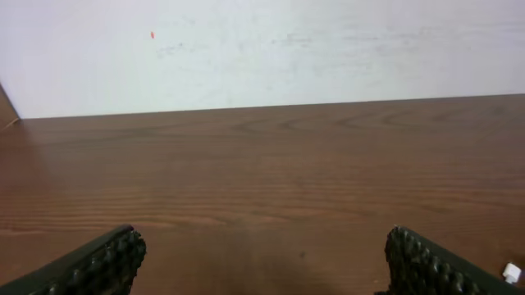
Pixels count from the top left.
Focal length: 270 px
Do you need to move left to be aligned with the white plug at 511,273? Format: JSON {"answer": false}
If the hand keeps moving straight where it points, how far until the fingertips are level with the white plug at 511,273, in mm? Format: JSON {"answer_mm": 102}
